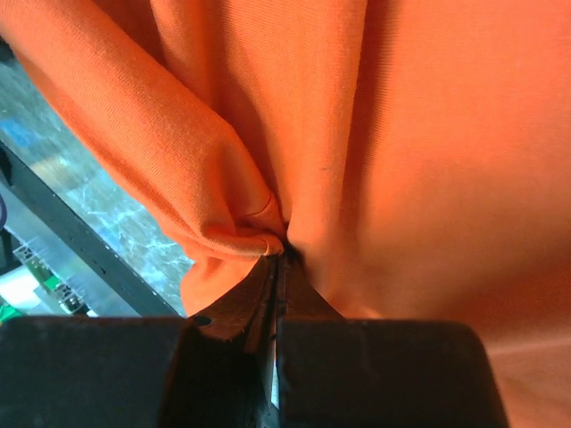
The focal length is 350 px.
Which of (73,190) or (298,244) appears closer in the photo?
(298,244)

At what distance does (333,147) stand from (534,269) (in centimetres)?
5.8

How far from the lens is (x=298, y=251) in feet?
0.41

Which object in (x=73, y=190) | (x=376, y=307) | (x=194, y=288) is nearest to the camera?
(x=376, y=307)

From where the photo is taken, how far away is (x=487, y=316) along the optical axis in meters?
0.10

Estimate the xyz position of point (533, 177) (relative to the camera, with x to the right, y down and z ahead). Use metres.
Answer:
(0.051, -0.007, 0.074)

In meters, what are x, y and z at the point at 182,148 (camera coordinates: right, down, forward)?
(-0.032, -0.019, 0.102)

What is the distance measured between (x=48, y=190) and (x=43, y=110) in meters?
0.15

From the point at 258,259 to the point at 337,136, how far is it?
0.194 ft

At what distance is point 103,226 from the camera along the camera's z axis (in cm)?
30.3

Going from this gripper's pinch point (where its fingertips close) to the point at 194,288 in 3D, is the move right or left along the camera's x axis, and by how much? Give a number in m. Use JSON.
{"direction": "left", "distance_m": 0.046}

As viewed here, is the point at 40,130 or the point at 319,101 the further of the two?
the point at 40,130

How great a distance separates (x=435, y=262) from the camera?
0.337 feet

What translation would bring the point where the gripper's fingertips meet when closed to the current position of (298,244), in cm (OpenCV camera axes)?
(0.7, -0.7, -2.9)

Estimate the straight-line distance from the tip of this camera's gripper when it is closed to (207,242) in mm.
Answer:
38

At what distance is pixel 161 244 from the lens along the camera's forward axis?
24.1cm

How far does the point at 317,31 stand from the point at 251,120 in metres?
0.04

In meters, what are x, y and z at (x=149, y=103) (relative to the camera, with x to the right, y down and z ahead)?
(-0.041, -0.031, 0.099)

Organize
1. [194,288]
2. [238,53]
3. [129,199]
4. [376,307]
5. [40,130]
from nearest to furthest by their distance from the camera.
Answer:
[238,53], [376,307], [194,288], [129,199], [40,130]

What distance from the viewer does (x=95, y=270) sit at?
1.377 ft

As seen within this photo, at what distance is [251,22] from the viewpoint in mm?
92

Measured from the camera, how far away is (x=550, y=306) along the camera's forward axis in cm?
8.7

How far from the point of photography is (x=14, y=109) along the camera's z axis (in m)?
0.26

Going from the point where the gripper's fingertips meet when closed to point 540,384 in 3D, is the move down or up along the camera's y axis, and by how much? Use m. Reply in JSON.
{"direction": "down", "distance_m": 0.036}

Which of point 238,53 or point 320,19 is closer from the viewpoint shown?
point 320,19

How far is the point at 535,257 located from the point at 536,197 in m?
0.02

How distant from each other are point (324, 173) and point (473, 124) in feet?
0.12
